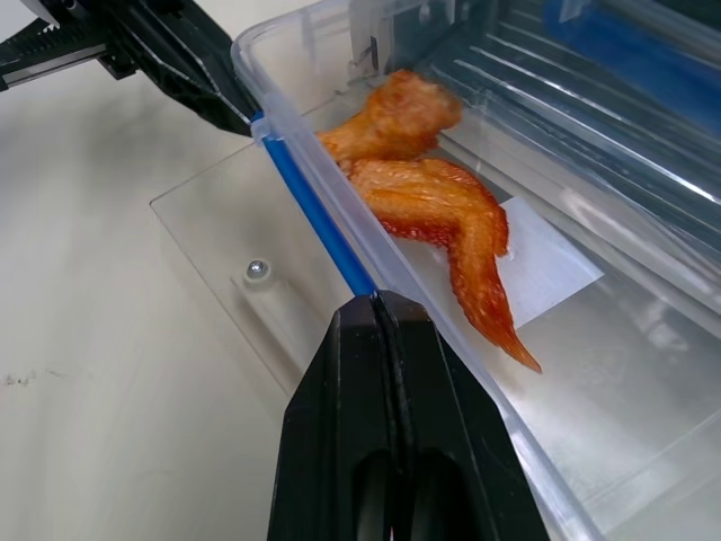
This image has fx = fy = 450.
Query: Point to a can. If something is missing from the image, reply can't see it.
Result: can't see it
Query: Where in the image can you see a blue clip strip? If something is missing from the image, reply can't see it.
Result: (317, 215)
